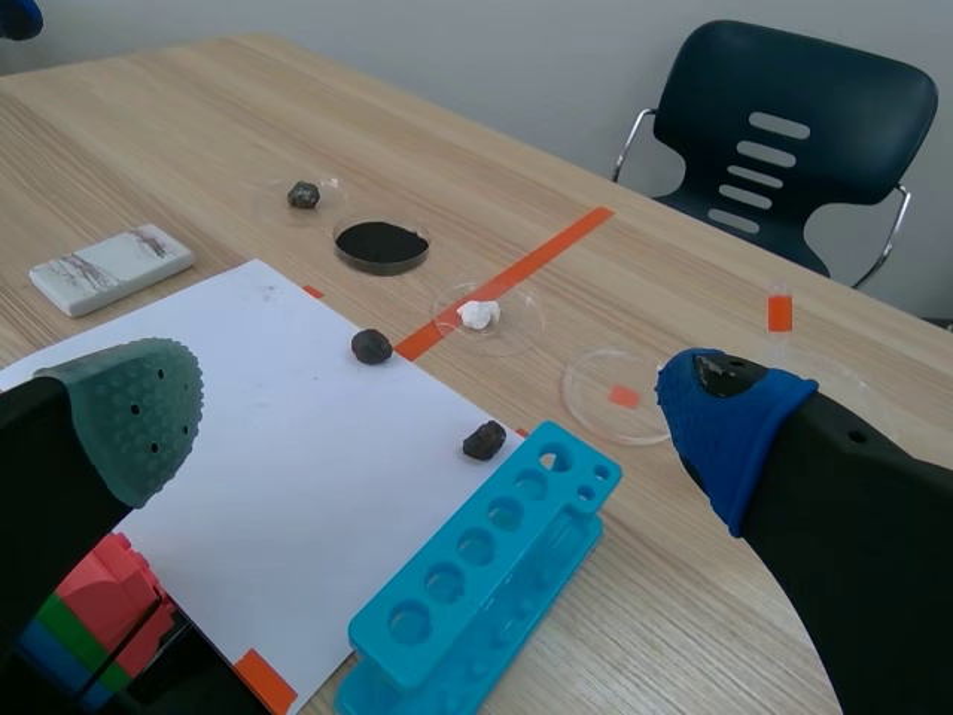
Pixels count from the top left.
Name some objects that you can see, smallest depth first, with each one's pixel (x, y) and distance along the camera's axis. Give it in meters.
- blue test tube rack: [437, 639], 0.231 m
- red plastic block: [113, 587], 0.262 m
- white paper sheet: [313, 474], 0.361 m
- dark rock: [484, 443], 0.375 m
- dark rock: [370, 346], 0.423 m
- clear petri dish: [609, 392], 0.442 m
- white crumpled piece: [477, 316], 0.469 m
- clear petri dish: [840, 383], 0.484 m
- clear petri dish: [521, 322], 0.489 m
- petri dish with black powder: [374, 243], 0.539 m
- dark rock: [303, 195], 0.562 m
- clear petri dish: [270, 206], 0.568 m
- dark chair: [770, 127], 1.104 m

